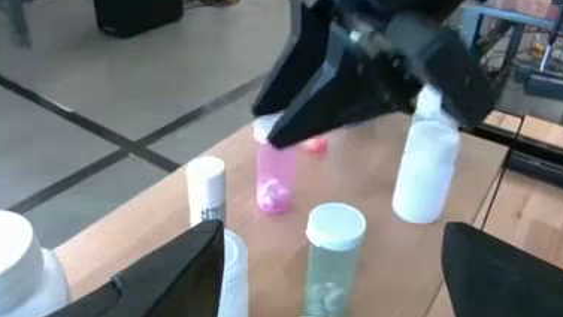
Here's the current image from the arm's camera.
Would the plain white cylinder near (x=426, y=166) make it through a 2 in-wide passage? Yep
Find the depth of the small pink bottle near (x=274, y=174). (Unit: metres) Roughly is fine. 0.31 m
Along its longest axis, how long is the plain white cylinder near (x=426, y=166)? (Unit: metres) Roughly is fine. 0.07 m
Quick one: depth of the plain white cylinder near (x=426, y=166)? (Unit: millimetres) 300 mm
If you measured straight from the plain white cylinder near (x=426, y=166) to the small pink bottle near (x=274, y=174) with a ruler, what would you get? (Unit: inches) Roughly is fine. 4 in
